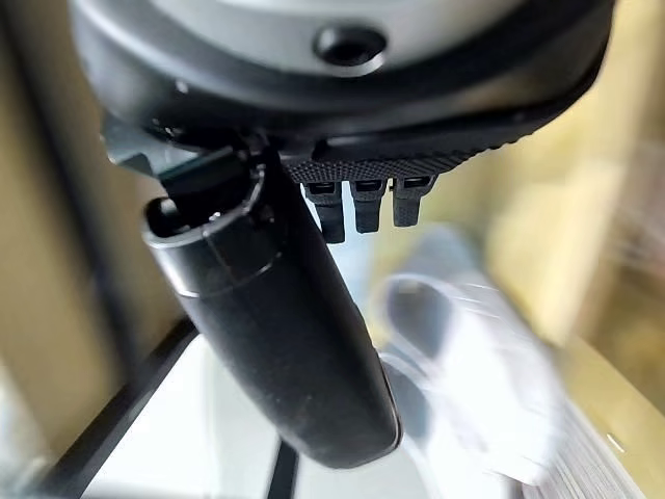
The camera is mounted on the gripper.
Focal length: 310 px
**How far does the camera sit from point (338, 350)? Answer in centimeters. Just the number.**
8.0

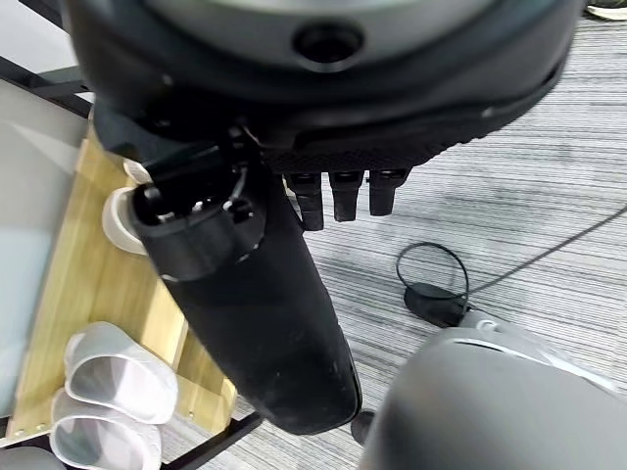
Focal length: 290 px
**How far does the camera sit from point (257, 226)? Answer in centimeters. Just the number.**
6.7

